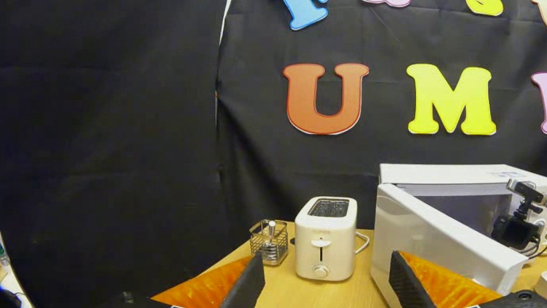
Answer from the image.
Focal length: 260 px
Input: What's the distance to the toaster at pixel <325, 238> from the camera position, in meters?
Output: Around 0.441 m.
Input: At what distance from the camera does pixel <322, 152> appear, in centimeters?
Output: It's about 90.7 cm away.
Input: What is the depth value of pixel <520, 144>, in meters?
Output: The camera is 0.587 m from pixel <520, 144>.
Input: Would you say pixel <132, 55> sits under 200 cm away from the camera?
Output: Yes.
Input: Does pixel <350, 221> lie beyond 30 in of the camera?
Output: No.
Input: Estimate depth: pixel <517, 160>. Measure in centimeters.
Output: 59.4 cm, roughly.
